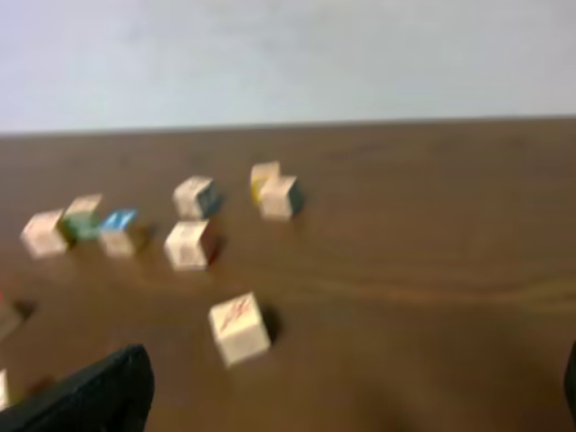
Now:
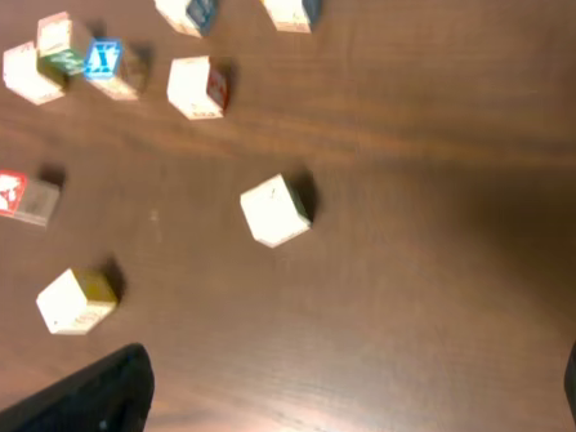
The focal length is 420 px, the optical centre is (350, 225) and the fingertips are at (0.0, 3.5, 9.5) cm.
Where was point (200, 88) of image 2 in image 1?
[194, 239]
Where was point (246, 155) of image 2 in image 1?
[220, 295]
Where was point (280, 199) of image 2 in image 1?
[247, 309]
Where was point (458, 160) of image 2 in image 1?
[404, 298]
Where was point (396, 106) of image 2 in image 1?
[355, 264]
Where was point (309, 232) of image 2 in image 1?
[267, 355]
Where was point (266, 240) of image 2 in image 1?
[225, 351]
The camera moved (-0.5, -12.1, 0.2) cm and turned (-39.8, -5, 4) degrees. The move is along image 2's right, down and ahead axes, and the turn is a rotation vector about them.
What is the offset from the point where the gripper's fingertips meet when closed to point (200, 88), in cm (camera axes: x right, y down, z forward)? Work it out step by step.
In image 1: (194, 239)
Lens distortion: small
Without the rotation = (194, 239) rotated by (39.8, 5, -4) degrees = (193, -82)
Disparity in y = -82 - 88 = -170 px
Pixels from centre = -82 - 225 = -307 px
Depth = (focal length · move down - pixels from centre · move ahead) / disparity = (420 · (-12.1) - (-307) · 0.2) / (-170) = (-5082 - (-61.4)) / (-170) = -5020.6 / (-170) = 29.5 cm
Right of the camera = (x - centre x) · depth / focal length = (200 - 350) · 29.5 / 420 = -10.5 cm
Down from the camera = (y - centre y) · depth / focal length = (88 - 225) · 29.5 / 420 = -9.6 cm
Offset = (right, down, depth) - fingertips = (-10.5, -9.6, 29.5) - (0.0, 3.5, 9.5) = (-10.5, -13.1, 20.0) cm
Between the fingers? no
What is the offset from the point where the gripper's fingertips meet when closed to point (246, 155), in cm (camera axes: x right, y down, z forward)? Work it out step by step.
In image 1: (220, 295)
Lens distortion: small
Without the rotation = (220, 295) rotated by (39.8, 5, -4) degrees = (241, -9)
Disparity in y = -9 - 155 = -164 px
Pixels from centre = -9 - 225 = -234 px
Depth = (focal length · move down - pixels from centre · move ahead) / disparity = (420 · (-12.1) - (-234) · 0.2) / (-164) = (-5082 - (-46.8)) / (-164) = -5035.2 / (-164) = 30.7 cm
Right of the camera = (x - centre x) · depth / focal length = (246 - 350) · 30.7 / 420 = -7.6 cm
Down from the camera = (y - centre y) · depth / focal length = (155 - 225) · 30.7 / 420 = -5.1 cm
Offset = (right, down, depth) - fingertips = (-7.6, -5.1, 30.7) - (0.0, 3.5, 9.5) = (-7.6, -8.6, 21.2) cm
Between the fingers? no
